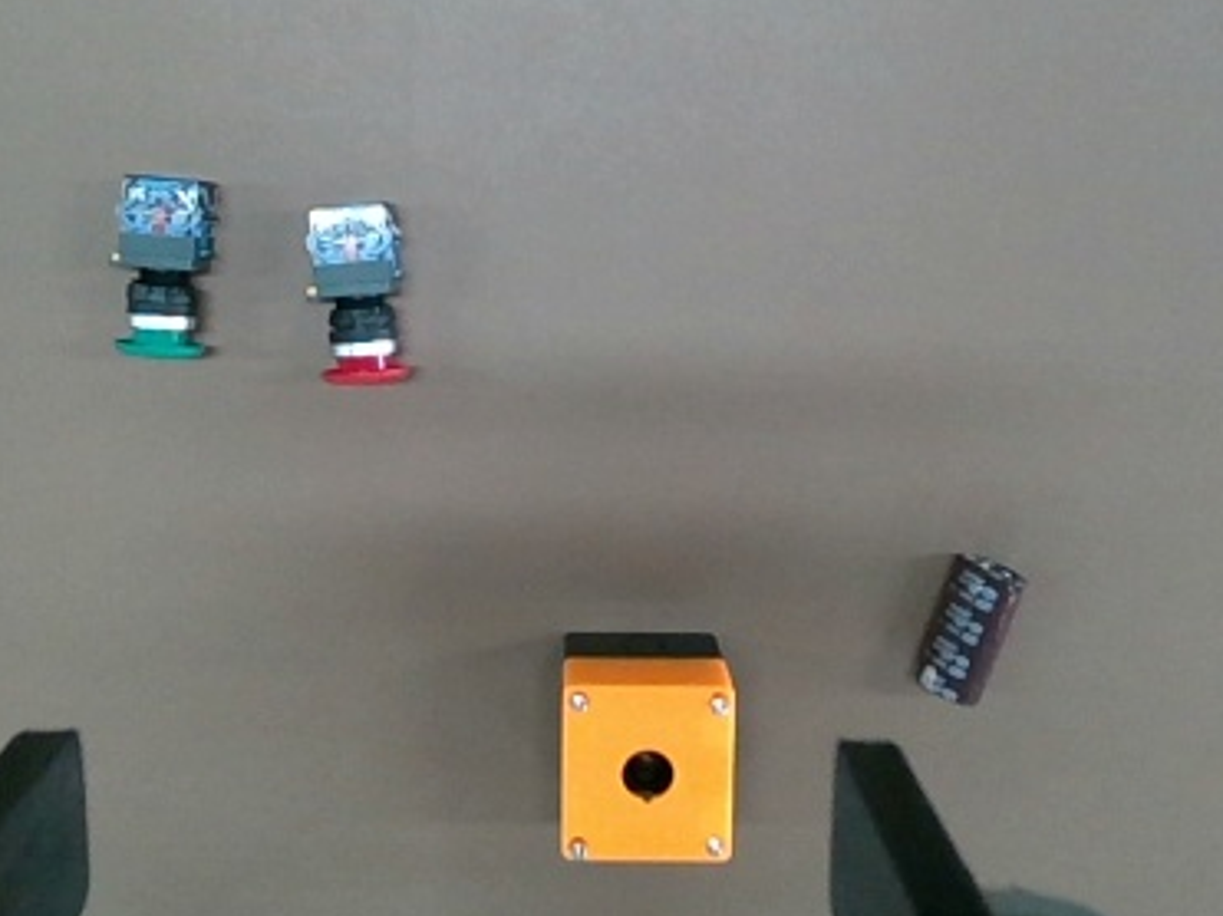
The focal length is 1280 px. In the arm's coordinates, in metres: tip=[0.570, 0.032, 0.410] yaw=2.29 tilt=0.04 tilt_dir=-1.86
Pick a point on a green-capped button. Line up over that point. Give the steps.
Green-capped button: pixel (159, 275)
Going straight down, the gripper lands at: (542, 363)
Gap right in the image: about -0.165 m
Gap up in the image: about 0.044 m
Image right, in the arm's axes = (cos(yaw), sin(yaw)) = (cos(2.29), sin(2.29)) = (-0.659, 0.752)
Image up, in the arm's axes = (-sin(yaw), cos(yaw)) = (-0.752, -0.659)
Move = gap right * image right + gap up * image up = -0.165 * (-0.659, 0.752) + 0.044 * (-0.752, -0.659) = (0.076, -0.153) m
Target = tip + move = (0.570, 0.032) + (0.076, -0.153) = (0.646, -0.121) m
Distance to move = sqrt(0.076^2 + (-0.153)^2) = 0.171 m
Lined up already (within 0.02 m)? 0.171 >= 0.02, so no
